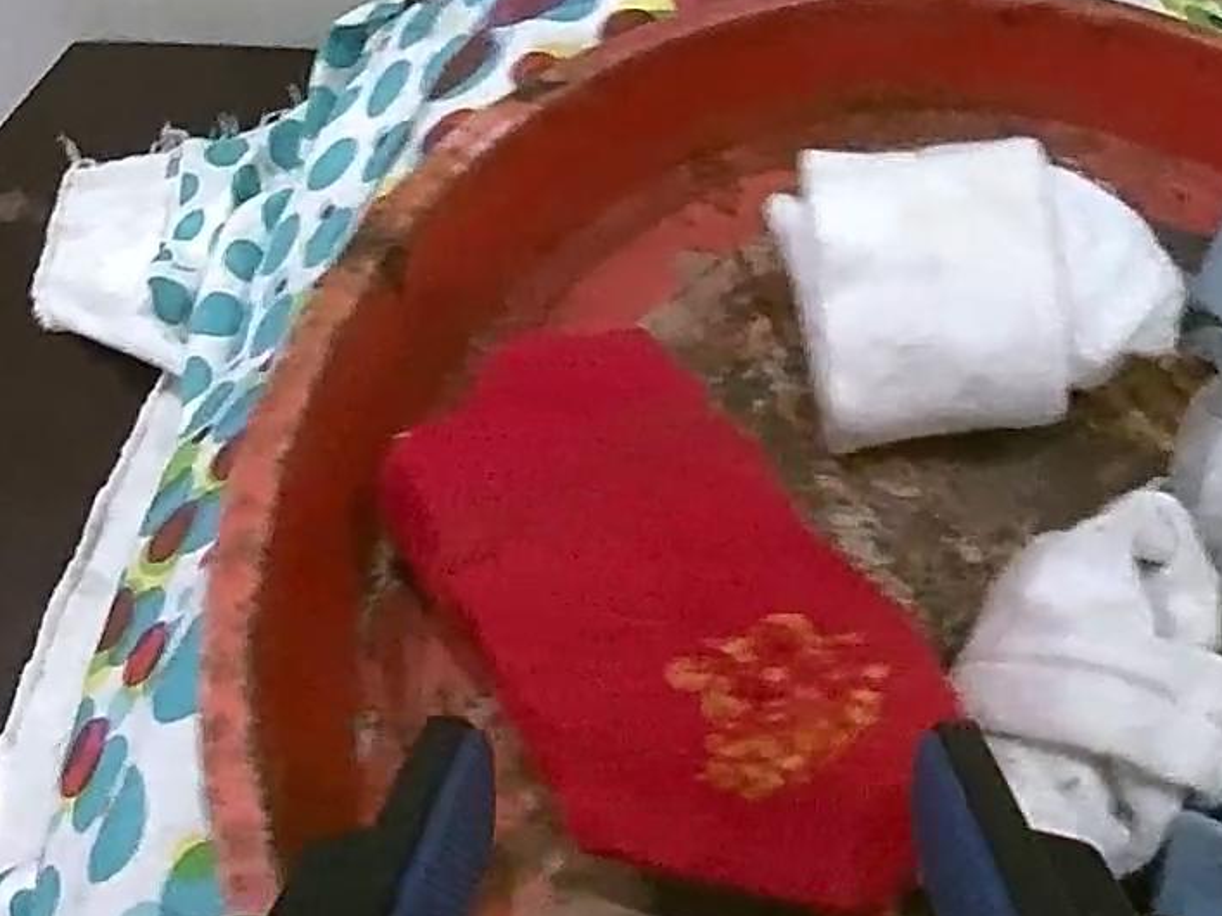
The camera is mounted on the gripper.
* **the red sock seen at column 721, row 702 span across:** 53 mm.
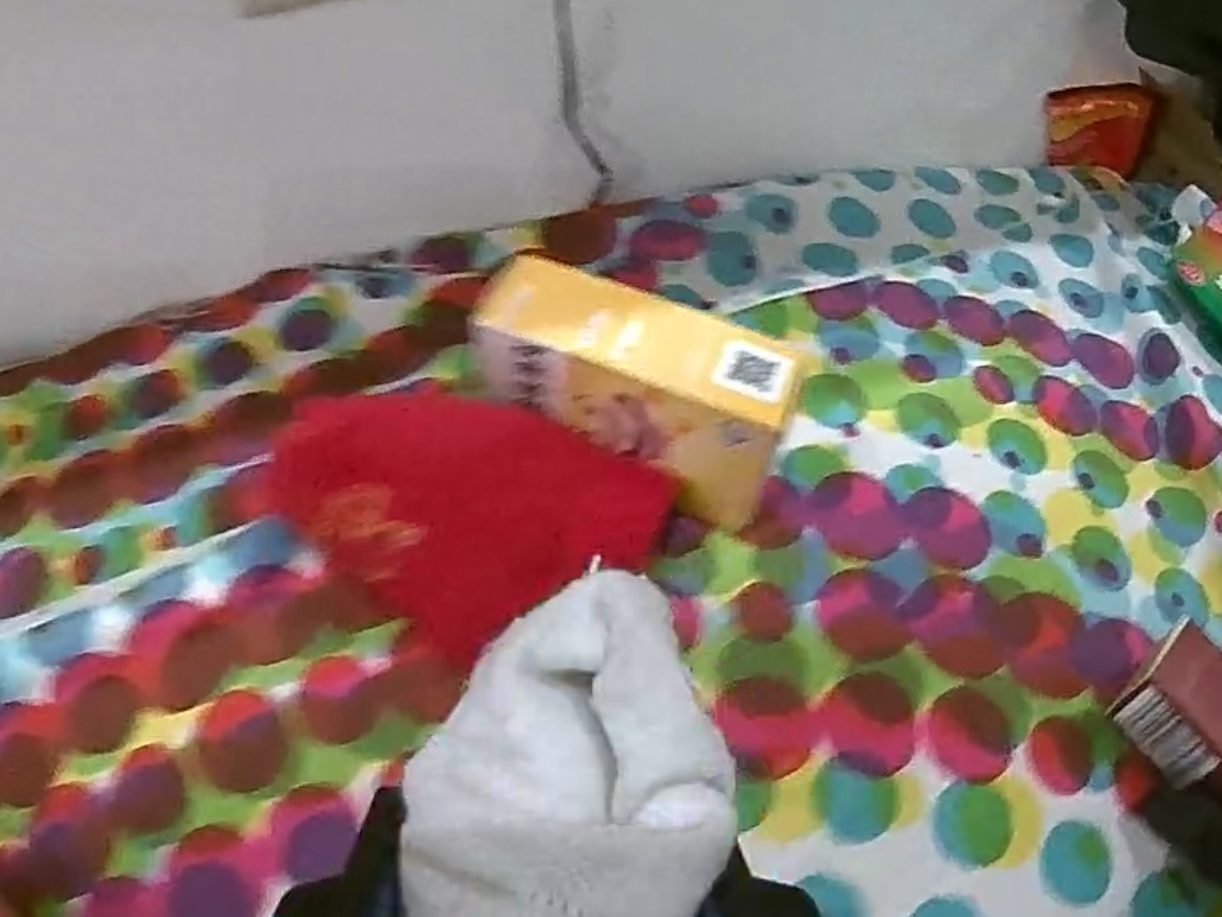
* **the yellow box seen at column 663, row 383 span across:** 43 mm.
